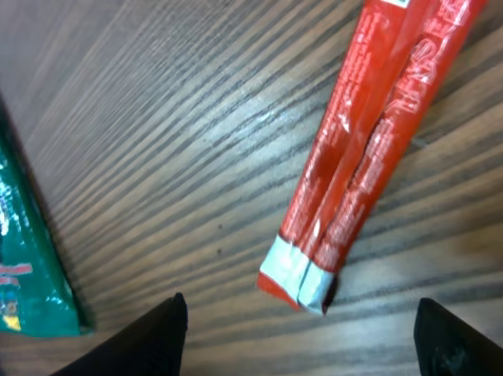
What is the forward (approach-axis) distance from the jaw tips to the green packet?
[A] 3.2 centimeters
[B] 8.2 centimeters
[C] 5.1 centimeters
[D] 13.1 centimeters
[D]
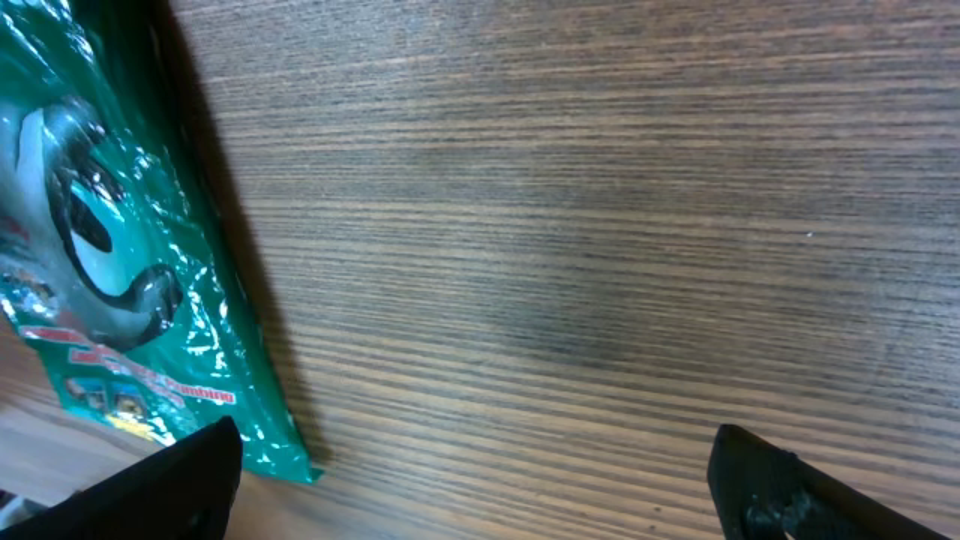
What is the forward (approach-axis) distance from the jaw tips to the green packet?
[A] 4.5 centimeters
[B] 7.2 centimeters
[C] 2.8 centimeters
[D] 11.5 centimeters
[B]
